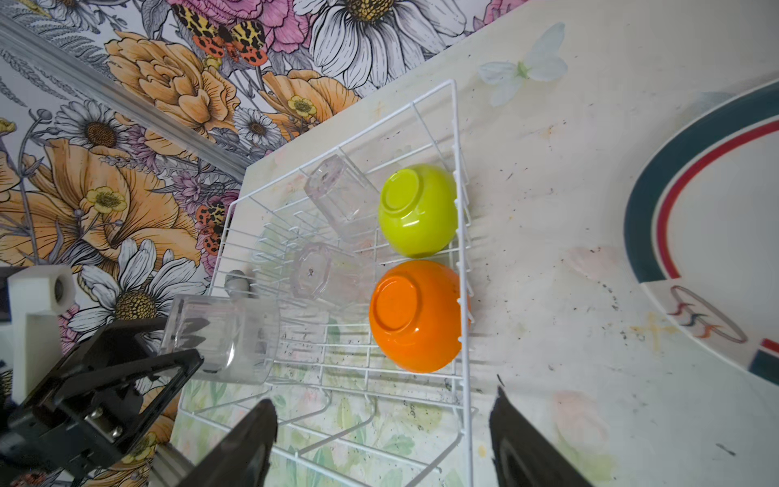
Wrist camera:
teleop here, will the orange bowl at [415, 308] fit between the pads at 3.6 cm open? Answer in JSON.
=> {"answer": false}
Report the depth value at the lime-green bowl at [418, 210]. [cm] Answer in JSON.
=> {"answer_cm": 29.4}
